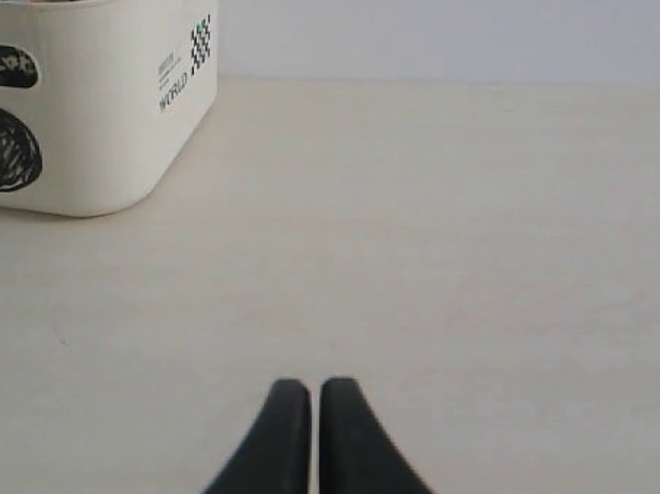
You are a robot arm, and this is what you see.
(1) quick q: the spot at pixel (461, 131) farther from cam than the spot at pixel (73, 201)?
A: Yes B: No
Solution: A
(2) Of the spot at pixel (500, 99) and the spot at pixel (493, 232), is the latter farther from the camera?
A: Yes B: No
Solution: B
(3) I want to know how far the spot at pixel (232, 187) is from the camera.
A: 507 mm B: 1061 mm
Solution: A
